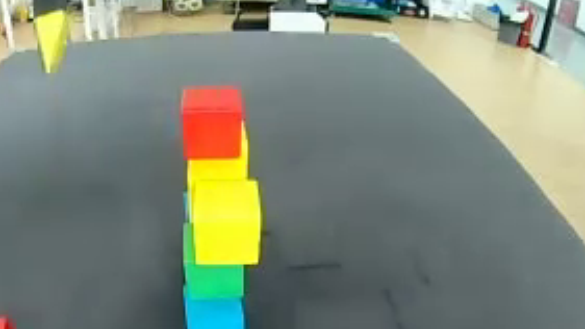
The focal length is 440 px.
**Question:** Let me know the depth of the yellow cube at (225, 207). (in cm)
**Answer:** about 20.1 cm

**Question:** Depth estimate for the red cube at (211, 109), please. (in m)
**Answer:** about 0.214 m

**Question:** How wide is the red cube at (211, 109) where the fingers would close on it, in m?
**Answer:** about 0.028 m

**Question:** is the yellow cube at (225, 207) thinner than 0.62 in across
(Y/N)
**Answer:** N

